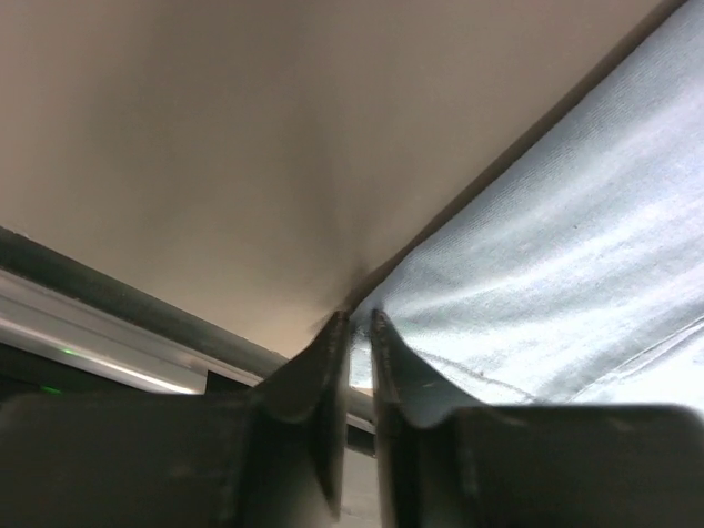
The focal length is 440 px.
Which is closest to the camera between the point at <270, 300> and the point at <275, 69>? the point at <275, 69>
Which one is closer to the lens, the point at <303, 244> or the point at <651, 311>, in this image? the point at <303, 244>
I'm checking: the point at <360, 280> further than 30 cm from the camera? no
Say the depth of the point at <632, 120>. about 11.3 cm
